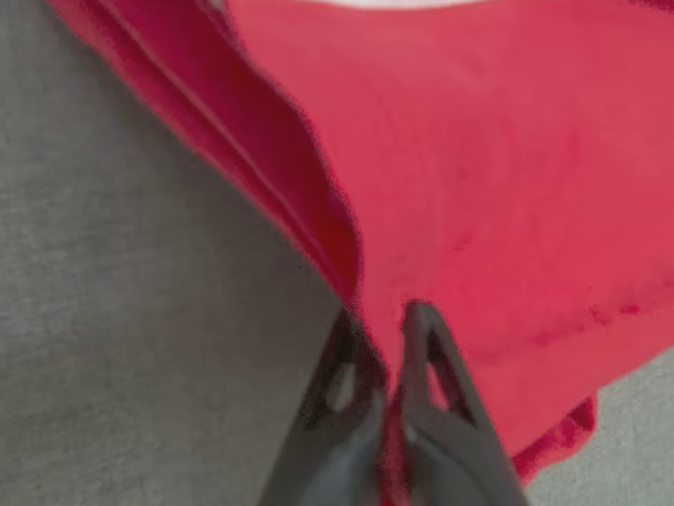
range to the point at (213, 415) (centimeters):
14
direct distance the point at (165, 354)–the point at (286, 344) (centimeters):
3
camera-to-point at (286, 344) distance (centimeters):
15
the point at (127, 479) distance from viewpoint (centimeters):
13
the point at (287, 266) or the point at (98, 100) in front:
point at (98, 100)
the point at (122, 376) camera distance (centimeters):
13
